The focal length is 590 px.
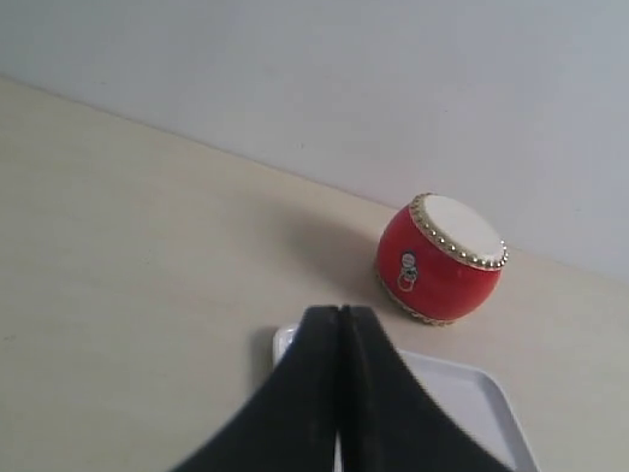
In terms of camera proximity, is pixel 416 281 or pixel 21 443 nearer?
pixel 21 443

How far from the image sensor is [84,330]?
1.535 ft

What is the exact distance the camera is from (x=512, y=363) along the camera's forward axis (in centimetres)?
68.4

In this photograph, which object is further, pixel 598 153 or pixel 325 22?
pixel 598 153

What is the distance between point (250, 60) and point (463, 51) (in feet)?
0.837

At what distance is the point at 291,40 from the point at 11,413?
463 mm

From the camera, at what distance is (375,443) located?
73 mm

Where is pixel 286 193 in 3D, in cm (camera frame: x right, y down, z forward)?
(-3.5, -5.4, 75.3)

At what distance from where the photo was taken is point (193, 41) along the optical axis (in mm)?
665

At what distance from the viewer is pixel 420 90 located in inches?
28.49

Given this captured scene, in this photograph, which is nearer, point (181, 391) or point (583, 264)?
point (181, 391)

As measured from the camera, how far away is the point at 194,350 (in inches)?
19.59

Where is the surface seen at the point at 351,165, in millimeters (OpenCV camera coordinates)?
(50, -95, 791)

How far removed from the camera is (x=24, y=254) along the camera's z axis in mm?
499

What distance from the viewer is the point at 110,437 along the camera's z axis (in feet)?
1.356

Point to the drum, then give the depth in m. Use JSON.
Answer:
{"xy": [441, 260], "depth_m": 0.604}

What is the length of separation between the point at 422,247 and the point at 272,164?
0.261 m

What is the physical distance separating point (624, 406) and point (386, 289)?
1.055ft
